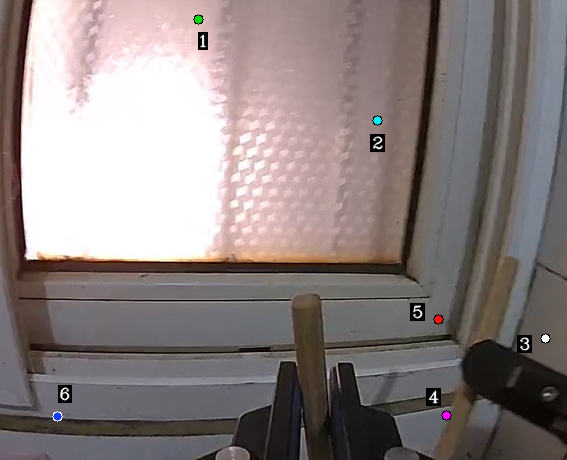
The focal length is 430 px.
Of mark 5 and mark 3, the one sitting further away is mark 5.
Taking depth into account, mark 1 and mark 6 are 11.7 inches apart.
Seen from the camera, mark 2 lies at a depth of 12.9 inches.
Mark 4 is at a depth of 11.7 inches.
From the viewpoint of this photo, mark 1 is 11.1 inches away.
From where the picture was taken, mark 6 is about 9.6 inches away.
